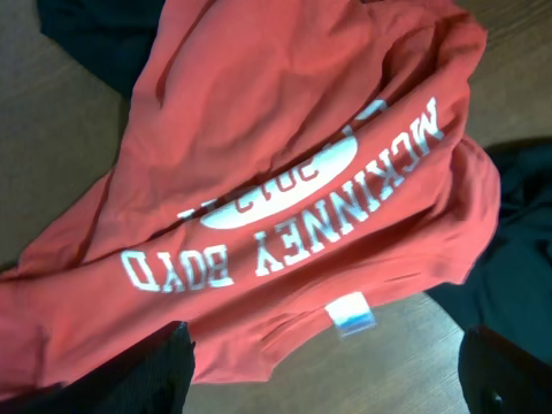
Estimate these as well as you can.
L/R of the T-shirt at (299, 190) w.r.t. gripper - Left.
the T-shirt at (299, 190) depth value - 13 in.
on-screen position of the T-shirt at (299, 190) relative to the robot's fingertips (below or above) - Above.
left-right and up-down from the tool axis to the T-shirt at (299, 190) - 1 in to the left and 2 in down.
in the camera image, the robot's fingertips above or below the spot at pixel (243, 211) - Below.
